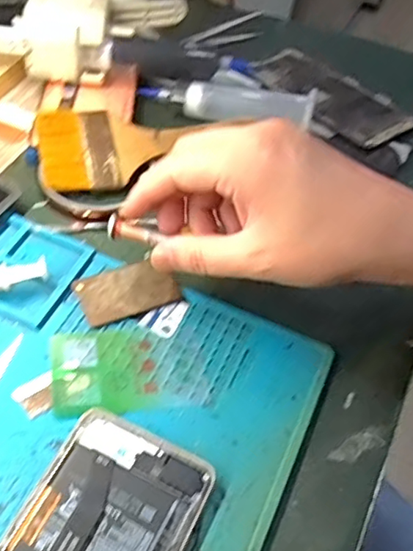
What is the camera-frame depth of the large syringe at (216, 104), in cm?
42.8
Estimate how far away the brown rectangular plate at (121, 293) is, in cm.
33.9
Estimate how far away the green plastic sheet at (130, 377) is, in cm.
31.1
